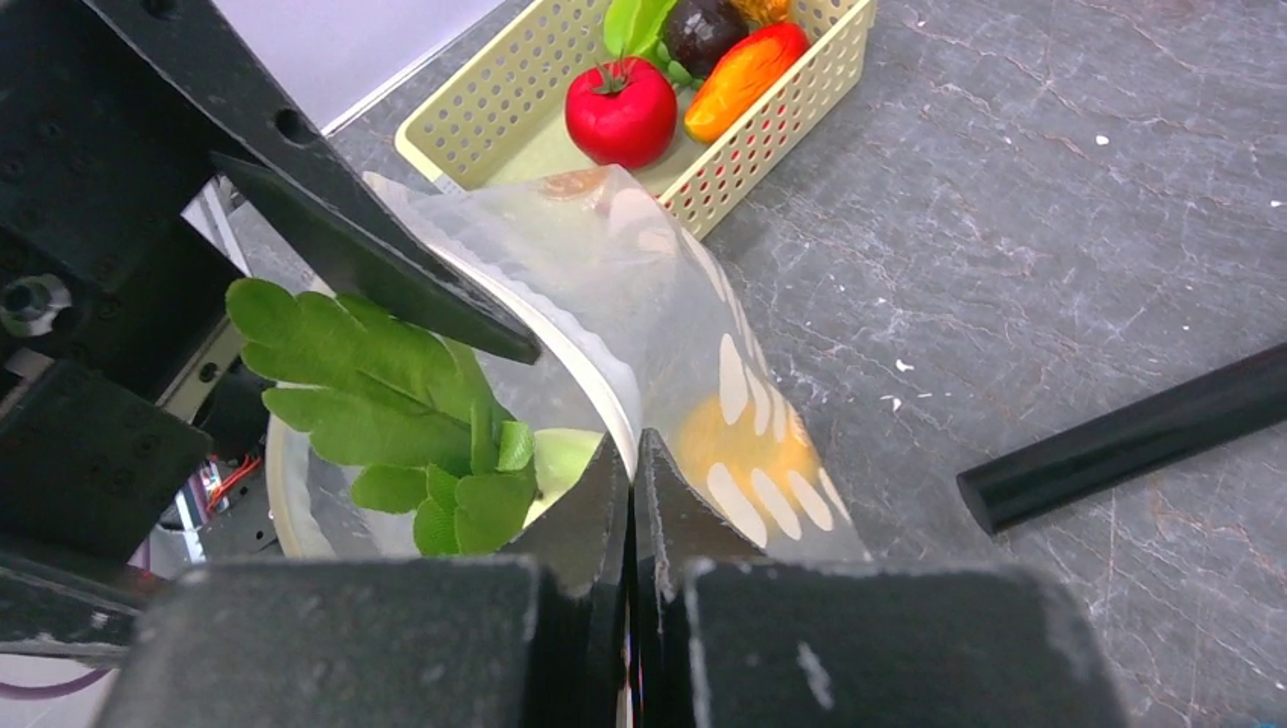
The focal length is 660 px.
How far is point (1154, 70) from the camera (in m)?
0.43
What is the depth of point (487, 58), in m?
0.48
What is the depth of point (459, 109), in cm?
48.8
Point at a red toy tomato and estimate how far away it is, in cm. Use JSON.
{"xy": [623, 106], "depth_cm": 44.7}
